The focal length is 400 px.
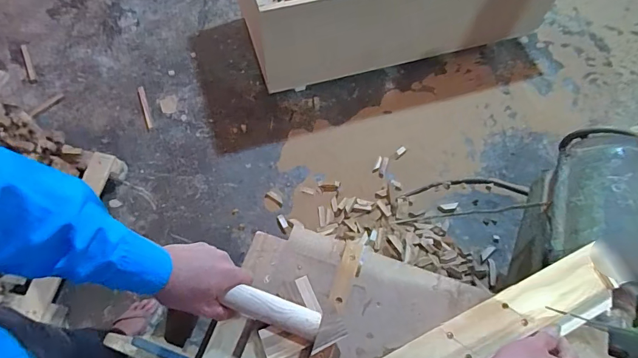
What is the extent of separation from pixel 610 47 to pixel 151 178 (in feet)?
7.623

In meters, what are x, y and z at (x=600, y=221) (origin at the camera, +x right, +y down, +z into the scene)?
(0.479, 0.073, 0.674)

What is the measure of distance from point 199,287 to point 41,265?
0.583 feet

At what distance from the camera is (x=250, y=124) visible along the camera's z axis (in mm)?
1701

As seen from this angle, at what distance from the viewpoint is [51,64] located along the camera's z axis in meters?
1.814

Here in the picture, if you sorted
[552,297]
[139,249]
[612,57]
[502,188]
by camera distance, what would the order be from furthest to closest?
[612,57], [502,188], [552,297], [139,249]

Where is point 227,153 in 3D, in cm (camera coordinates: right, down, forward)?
(-37.8, -10.4, 163.7)

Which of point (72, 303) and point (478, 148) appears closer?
point (72, 303)

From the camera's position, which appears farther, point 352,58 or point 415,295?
point 352,58

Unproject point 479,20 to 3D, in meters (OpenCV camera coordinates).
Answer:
(0.678, -0.670, 1.677)

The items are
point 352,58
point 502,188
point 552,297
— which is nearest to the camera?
point 552,297

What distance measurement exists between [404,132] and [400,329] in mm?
1252

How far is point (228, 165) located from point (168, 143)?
28.4 centimetres

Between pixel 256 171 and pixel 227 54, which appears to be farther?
pixel 227 54

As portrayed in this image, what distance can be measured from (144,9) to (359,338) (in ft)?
6.601

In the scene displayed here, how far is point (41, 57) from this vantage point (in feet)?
6.007

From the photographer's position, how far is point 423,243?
4.777ft

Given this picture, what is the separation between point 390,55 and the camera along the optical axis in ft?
5.699

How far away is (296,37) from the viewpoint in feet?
6.086

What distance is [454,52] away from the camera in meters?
1.823

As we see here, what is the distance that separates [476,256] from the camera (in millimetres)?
1502

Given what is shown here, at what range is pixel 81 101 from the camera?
68.01 inches

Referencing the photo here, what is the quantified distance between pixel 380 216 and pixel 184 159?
82.2 centimetres
